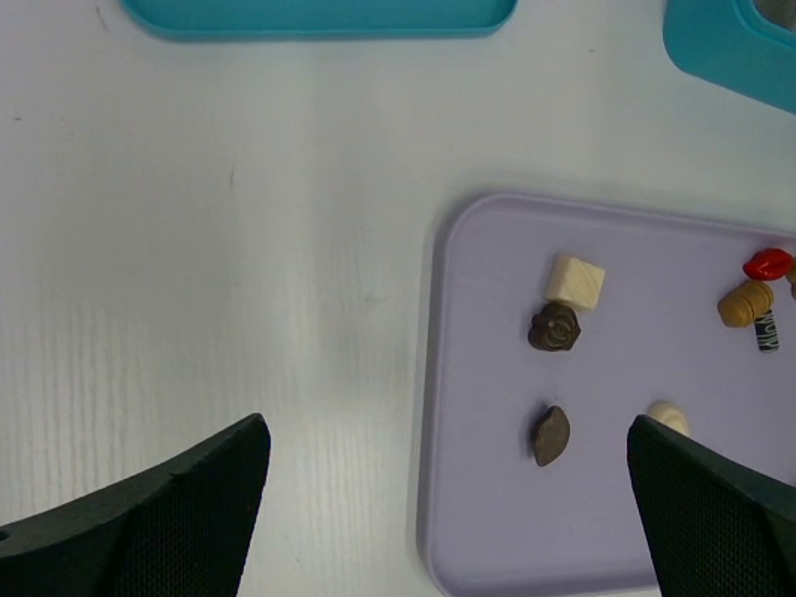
- Relative to the dark brown chocolate seen at x=554, y=332, is a rightward gripper move in the camera view a move toward or away from it?
- Toward.
- Is the dark brown chocolate seen at x=554, y=332 inside a full-height crop that spans from the image's right edge to the gripper?
- Yes.
